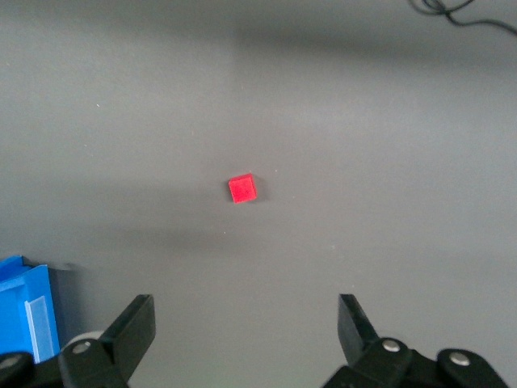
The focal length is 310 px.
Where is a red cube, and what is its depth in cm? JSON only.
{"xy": [243, 190], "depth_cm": 49.4}
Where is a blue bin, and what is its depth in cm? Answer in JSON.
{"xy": [27, 318], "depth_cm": 50.8}
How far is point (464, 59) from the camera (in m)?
0.48
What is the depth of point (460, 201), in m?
0.52
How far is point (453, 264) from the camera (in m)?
0.55
